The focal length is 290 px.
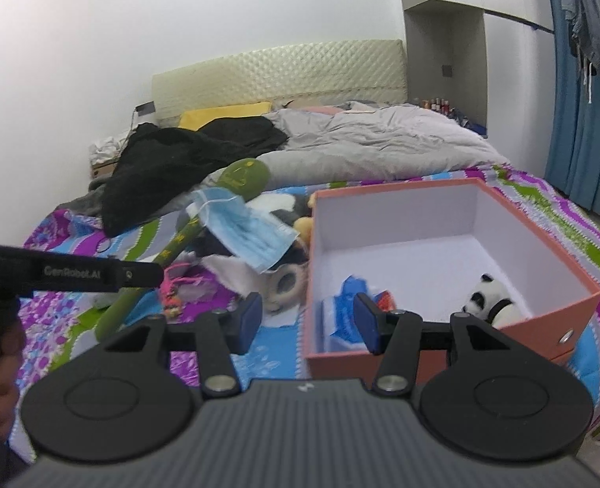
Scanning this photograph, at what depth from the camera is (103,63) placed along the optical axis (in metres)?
1.536

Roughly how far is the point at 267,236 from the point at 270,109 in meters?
1.581

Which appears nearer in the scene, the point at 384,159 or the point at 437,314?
the point at 437,314

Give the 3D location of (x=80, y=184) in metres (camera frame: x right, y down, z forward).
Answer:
(-1.493, -0.375, 1.550)

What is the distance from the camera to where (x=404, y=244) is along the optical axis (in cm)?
51.3

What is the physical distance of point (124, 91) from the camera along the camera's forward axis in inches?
68.67

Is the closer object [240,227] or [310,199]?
[240,227]

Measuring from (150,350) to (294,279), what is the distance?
37.8cm

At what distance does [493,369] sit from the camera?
5.4 centimetres

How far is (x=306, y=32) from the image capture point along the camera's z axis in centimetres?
162.1

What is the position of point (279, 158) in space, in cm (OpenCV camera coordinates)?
(-5.4, -22.5, 74.7)

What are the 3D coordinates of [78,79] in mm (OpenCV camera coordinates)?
(-1551, -1103, 1339)

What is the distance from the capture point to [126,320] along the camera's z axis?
422 millimetres

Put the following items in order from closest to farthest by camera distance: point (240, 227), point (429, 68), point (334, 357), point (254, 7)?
point (334, 357) → point (240, 227) → point (254, 7) → point (429, 68)

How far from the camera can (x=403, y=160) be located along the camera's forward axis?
2.426ft

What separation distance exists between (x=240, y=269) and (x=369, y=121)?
3.171 ft

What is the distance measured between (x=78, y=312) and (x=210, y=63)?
1839 mm

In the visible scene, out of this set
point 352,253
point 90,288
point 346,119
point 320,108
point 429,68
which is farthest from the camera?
point 429,68

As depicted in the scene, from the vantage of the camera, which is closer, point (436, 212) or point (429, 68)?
point (436, 212)

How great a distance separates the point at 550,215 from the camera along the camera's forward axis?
499mm

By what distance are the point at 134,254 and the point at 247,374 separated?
1.463 ft

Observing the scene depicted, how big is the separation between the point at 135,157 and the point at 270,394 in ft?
2.889

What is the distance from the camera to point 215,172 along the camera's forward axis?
739 mm
